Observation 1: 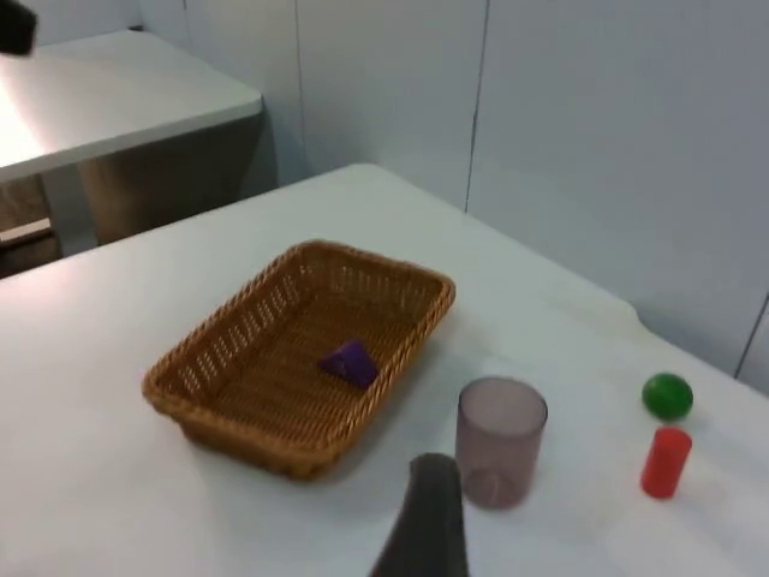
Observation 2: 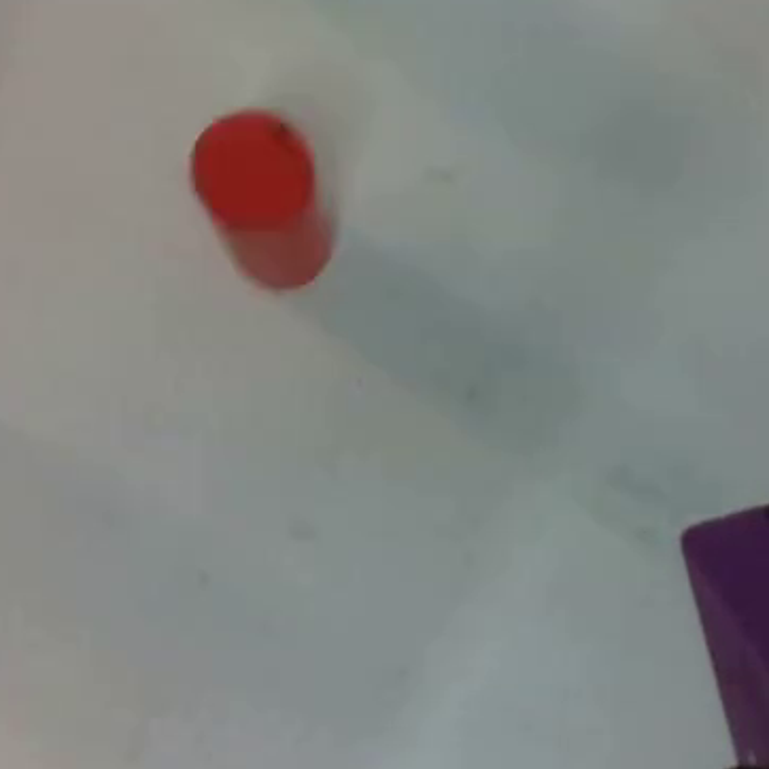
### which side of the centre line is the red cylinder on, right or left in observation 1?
Right

